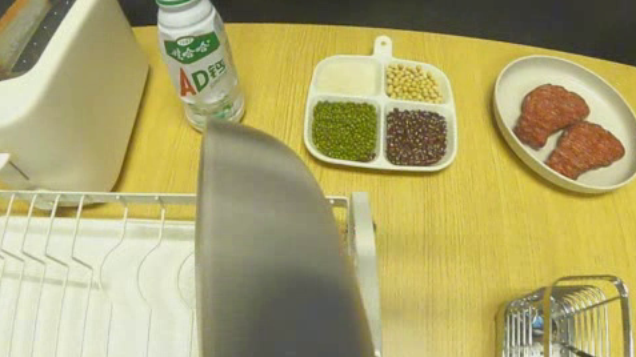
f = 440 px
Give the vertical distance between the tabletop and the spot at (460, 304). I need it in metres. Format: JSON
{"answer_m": 0.000}
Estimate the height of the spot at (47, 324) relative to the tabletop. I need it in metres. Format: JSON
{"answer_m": 0.022}
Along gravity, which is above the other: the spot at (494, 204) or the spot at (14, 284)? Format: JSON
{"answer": "spot at (14, 284)"}
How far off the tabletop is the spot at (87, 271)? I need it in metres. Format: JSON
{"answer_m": 0.022}
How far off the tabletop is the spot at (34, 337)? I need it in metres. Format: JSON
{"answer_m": 0.023}
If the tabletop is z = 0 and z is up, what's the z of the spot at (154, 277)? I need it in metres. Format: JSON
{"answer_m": 0.023}
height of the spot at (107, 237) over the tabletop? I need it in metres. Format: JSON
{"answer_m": 0.024}
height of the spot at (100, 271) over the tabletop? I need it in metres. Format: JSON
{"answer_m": 0.025}
